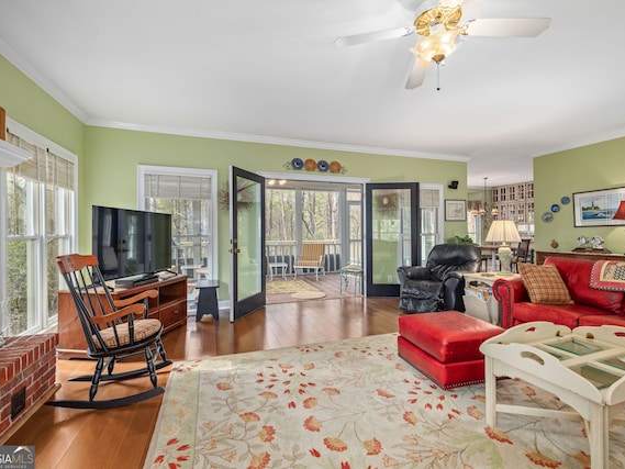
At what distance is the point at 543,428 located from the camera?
179 centimetres

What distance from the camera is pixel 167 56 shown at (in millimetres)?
2670

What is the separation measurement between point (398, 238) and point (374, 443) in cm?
426

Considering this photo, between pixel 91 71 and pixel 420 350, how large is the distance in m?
3.72

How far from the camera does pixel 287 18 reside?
7.20ft

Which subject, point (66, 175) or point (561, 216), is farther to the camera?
point (561, 216)

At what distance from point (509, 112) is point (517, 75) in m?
1.09

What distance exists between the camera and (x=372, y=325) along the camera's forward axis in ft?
12.6

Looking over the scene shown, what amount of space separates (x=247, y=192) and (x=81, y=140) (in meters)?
2.11

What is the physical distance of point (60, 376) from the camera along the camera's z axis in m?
2.56

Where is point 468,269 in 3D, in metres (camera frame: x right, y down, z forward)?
(2.16, 0.48, 4.38)

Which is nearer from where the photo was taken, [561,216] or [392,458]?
[392,458]

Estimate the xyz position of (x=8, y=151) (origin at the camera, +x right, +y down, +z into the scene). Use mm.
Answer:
(-1964, -540, 2086)

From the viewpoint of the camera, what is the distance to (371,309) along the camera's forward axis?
467 centimetres

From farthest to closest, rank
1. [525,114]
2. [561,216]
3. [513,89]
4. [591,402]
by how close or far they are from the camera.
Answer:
[561,216] > [525,114] > [513,89] > [591,402]

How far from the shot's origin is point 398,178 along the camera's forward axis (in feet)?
19.2

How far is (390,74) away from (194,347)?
3.24 meters

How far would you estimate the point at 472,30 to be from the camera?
190cm

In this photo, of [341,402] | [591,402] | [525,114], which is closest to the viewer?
[591,402]

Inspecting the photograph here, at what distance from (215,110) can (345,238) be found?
18.5 feet

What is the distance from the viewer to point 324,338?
339cm

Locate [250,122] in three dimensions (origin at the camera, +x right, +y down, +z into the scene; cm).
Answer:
(-81, -148, 421)

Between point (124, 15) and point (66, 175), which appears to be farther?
point (66, 175)
